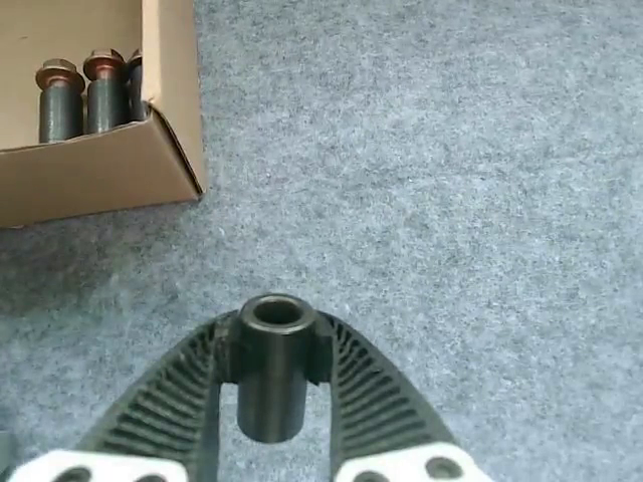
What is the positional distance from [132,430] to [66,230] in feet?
0.509

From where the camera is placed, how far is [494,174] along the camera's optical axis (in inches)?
8.38

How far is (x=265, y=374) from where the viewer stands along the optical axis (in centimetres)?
11.0

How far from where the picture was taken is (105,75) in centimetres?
20.4

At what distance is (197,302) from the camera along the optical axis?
193 mm

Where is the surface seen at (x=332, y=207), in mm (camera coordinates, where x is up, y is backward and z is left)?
(16, -207, -2)

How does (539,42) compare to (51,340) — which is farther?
(539,42)

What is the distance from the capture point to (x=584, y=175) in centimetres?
21.2

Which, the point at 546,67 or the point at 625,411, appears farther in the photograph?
the point at 546,67

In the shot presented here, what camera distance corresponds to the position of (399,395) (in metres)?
0.093

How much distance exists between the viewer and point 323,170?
21.4cm

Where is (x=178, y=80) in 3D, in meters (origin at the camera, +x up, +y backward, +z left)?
(0.061, -0.172, 0.057)

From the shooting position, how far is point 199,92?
225 mm

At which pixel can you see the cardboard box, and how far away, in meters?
[101, 171], 0.166 meters

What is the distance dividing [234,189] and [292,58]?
0.265 feet

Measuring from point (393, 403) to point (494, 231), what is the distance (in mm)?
131

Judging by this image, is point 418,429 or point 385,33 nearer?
point 418,429

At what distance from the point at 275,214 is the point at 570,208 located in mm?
133
